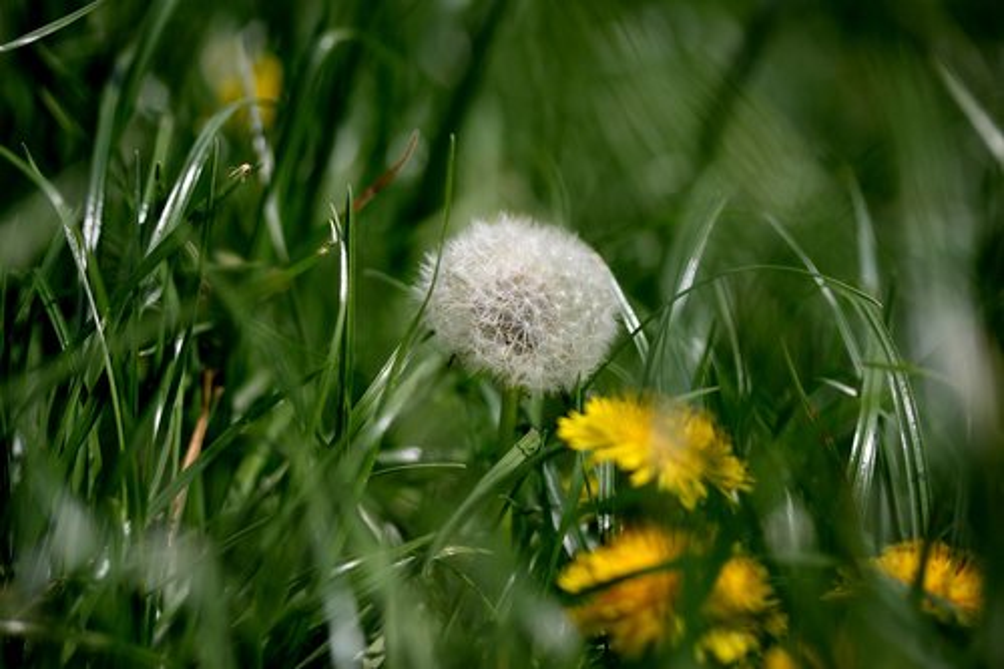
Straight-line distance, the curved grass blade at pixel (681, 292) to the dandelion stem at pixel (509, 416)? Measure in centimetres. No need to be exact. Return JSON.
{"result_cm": 4}

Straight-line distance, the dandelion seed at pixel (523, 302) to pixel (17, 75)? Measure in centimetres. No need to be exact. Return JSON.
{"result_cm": 17}

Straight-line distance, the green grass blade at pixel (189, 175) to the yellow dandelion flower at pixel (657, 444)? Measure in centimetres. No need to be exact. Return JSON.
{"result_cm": 13}

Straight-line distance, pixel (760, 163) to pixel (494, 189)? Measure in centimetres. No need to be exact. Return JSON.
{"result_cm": 8}

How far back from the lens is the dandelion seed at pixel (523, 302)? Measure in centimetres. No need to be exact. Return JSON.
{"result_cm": 39}

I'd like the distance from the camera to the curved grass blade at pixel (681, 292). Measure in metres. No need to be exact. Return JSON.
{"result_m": 0.40}

